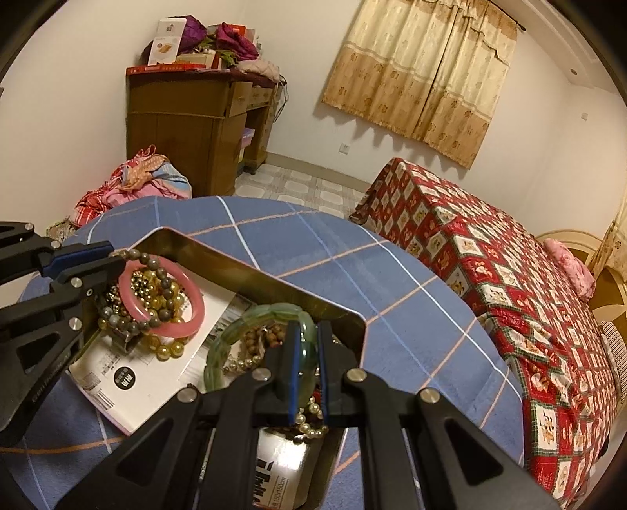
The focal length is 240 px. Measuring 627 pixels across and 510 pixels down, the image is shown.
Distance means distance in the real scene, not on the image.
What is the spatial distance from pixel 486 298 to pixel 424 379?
308mm

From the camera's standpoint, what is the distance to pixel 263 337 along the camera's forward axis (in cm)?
16.4

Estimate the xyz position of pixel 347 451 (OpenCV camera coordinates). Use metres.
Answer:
(0.031, 0.137, 0.139)

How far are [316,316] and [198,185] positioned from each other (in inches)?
43.98

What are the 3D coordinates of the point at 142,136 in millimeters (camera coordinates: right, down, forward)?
(-831, -667, 874)

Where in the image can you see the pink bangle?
(161, 295)

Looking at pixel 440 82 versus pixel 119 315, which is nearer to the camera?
pixel 119 315

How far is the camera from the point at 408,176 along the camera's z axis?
940 millimetres

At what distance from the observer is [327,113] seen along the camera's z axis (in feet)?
5.799

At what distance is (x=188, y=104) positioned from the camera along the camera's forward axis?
784 mm

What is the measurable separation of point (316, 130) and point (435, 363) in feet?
6.983

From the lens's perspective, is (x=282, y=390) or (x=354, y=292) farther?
(x=354, y=292)

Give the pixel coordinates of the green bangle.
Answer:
(236, 337)

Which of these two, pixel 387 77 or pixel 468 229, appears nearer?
pixel 468 229

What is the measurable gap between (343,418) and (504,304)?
0.480 m

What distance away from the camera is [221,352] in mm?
120

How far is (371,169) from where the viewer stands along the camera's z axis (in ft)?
6.800

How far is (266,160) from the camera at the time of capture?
81.90 inches

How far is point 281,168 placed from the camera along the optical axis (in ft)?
6.909
